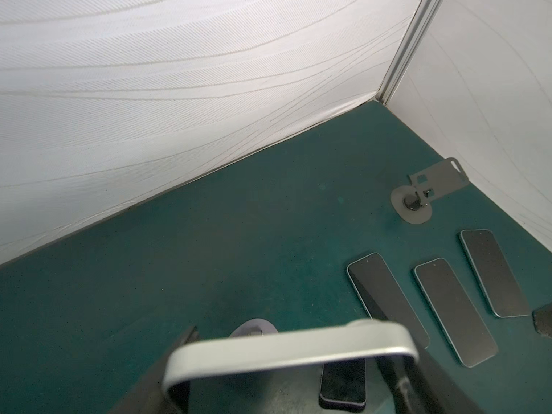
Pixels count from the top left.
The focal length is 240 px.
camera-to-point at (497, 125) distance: 483 millimeters
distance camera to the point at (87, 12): 226 millimeters
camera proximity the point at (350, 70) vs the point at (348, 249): the point at (348, 249)
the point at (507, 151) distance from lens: 487 millimeters
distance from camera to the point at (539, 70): 400 millimeters
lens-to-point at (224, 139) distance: 446 millimeters
